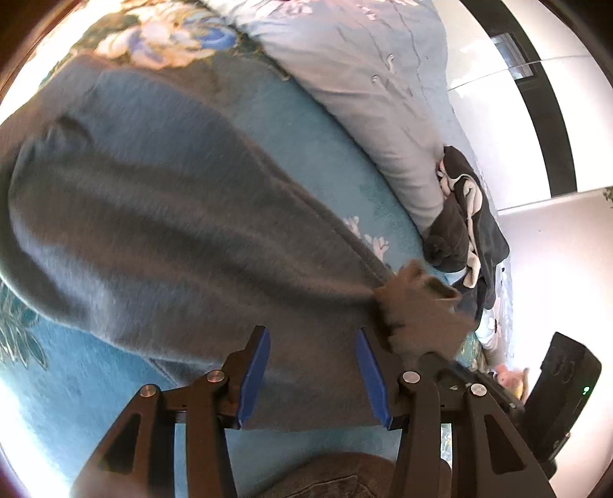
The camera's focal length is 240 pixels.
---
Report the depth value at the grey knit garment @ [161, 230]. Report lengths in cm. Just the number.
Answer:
12.2
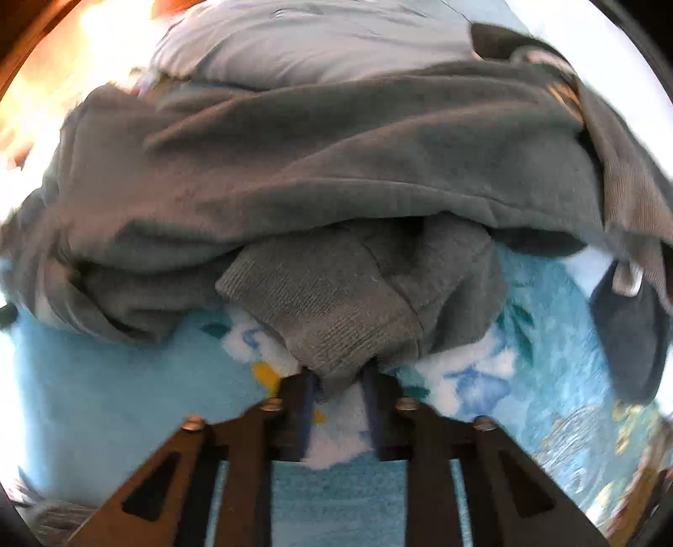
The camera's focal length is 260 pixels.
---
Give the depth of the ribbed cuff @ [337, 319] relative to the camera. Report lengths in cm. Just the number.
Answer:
9.9
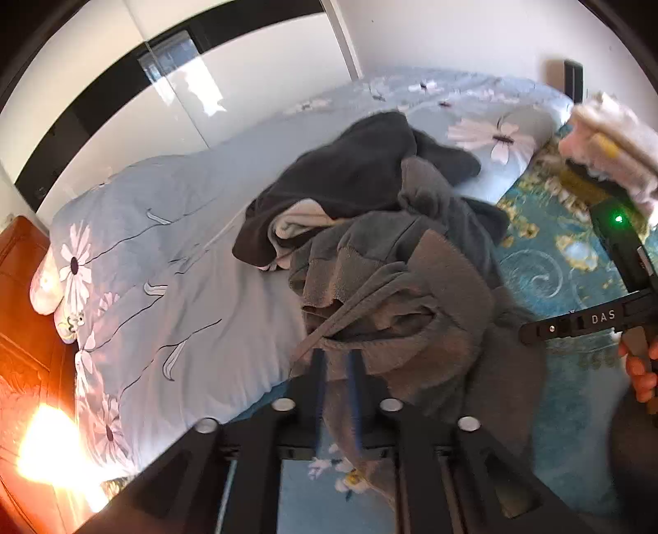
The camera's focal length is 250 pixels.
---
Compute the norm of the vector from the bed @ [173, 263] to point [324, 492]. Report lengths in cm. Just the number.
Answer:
47.7
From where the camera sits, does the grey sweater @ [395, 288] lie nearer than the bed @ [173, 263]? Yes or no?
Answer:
Yes
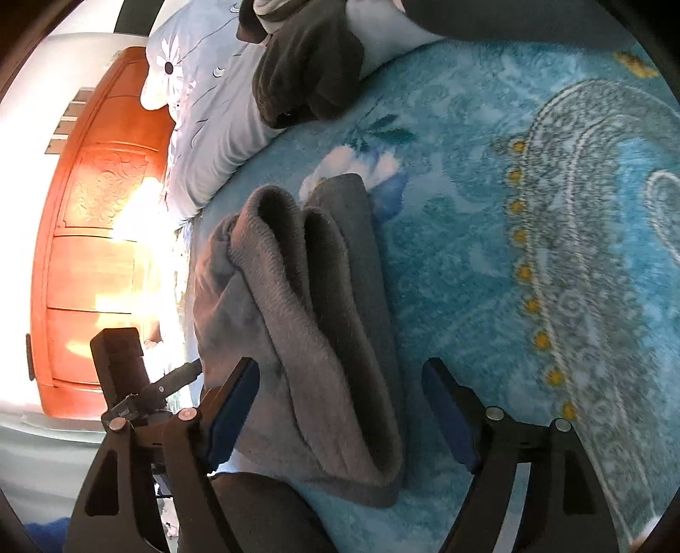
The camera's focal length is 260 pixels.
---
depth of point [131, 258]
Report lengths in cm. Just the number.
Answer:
69.9
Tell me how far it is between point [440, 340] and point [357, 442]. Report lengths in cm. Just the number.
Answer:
5.8
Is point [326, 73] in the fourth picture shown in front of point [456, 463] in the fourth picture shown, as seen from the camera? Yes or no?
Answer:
No
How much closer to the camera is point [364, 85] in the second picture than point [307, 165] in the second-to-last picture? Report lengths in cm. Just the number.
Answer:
29.5
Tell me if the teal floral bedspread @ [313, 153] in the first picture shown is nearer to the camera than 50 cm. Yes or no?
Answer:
Yes
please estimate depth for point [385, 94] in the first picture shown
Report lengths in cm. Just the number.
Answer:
27.2
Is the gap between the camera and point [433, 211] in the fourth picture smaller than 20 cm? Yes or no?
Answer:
Yes
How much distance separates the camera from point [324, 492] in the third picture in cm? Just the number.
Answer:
22.3
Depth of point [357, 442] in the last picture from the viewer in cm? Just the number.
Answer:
8.9
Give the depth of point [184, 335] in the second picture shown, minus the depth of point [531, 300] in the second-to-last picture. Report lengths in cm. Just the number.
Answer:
-14.2
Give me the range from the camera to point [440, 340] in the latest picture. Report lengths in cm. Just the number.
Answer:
11.1
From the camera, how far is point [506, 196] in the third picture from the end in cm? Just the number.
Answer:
9.8
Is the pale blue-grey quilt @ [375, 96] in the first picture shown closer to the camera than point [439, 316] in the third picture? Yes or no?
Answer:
No
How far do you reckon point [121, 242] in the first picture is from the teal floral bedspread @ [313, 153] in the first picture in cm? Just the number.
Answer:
21.2
